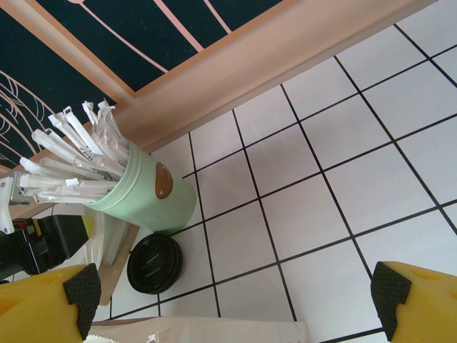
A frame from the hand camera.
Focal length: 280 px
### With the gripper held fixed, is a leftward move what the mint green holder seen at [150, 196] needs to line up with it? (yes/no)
no

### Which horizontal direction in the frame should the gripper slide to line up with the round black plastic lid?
left

